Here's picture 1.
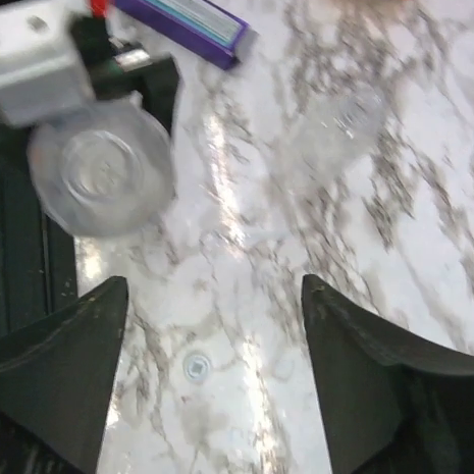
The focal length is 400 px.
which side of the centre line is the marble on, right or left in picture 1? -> right
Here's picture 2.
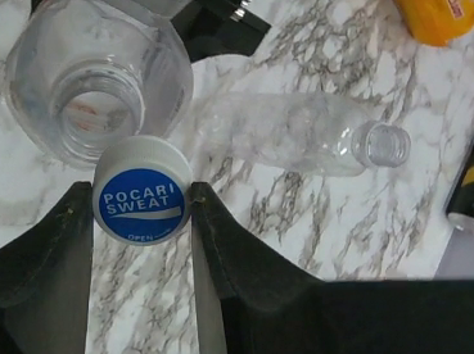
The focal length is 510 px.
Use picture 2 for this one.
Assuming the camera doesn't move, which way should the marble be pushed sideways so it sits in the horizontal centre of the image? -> left
